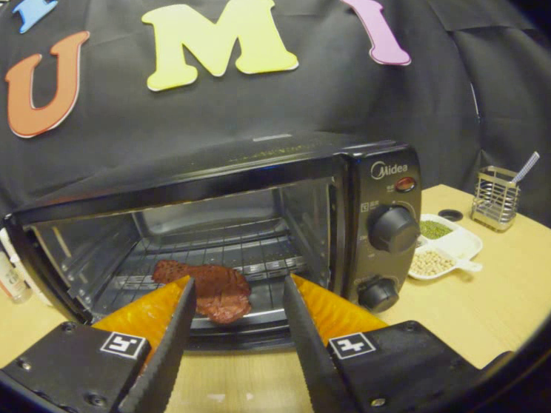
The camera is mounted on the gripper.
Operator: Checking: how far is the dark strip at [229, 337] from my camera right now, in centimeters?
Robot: 18.3 cm.
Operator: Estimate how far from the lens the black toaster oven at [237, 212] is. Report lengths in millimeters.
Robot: 359 mm.
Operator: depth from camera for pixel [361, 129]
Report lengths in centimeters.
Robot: 52.6 cm.
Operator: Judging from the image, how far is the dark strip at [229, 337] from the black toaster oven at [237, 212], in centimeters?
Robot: 21.8 cm.
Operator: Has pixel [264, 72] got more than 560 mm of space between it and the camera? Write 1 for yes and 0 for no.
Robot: 0
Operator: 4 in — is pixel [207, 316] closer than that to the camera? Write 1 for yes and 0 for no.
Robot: 0
